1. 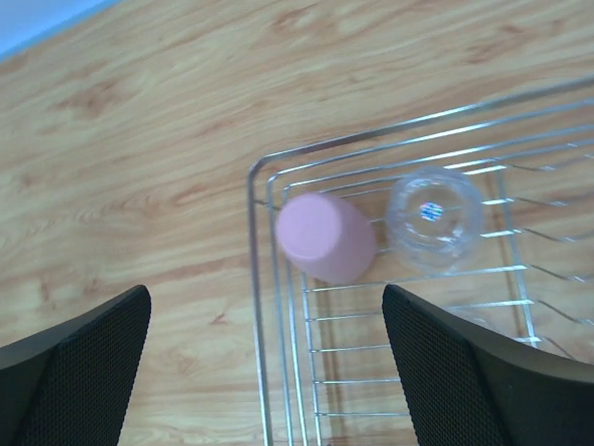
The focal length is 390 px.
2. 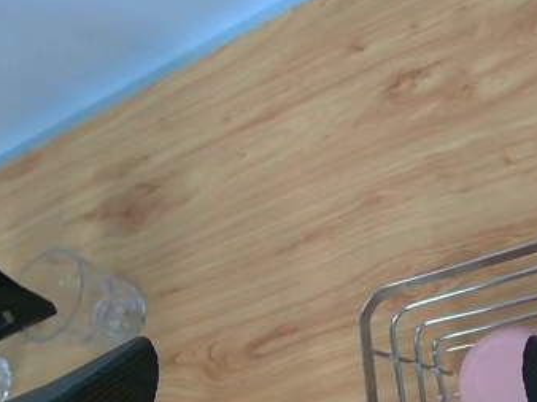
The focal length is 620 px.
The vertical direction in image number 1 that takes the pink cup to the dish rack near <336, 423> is down.
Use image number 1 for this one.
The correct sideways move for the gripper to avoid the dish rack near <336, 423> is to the left.
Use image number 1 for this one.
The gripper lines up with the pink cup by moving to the right.
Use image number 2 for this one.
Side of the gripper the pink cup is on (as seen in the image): right
